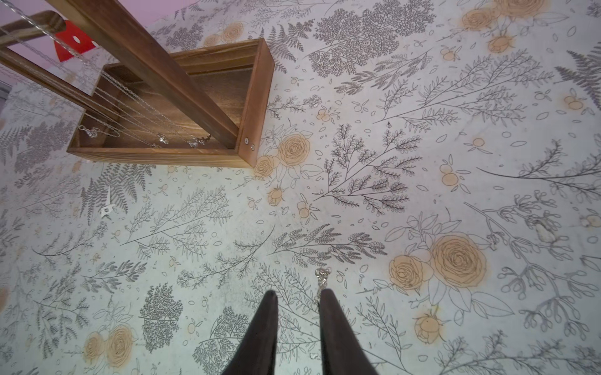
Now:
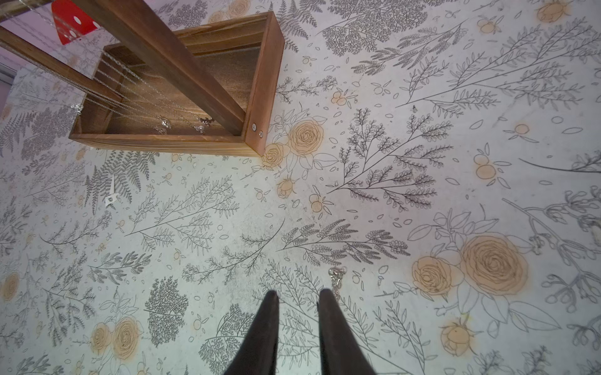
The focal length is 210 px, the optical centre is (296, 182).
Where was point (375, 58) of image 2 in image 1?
[355, 80]
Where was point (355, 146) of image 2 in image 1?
[338, 158]
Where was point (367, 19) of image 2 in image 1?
[347, 46]
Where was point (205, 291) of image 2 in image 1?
[199, 295]
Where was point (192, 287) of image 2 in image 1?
[186, 293]
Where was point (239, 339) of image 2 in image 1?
[232, 340]
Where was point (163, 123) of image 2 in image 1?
[160, 138]
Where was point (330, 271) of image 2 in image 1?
[317, 271]
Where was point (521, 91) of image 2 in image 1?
[477, 110]
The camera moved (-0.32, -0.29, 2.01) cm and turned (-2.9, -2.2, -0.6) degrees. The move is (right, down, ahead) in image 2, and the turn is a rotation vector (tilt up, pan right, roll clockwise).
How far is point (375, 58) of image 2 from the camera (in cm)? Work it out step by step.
In image 1: (355, 80)
Lens distortion: small, but non-square pixels can throw off triangulation
Estimated depth ≈ 22.7 cm
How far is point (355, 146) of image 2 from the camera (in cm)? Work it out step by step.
In image 1: (338, 158)
Lens distortion: small
Without the rotation = (338, 158) rotated by (2.9, 2.2, 0.6) degrees = (347, 147)
Disparity in x = 347 - 355 = -8 px, too small to triangulate
Estimated depth ≈ 20.8 cm
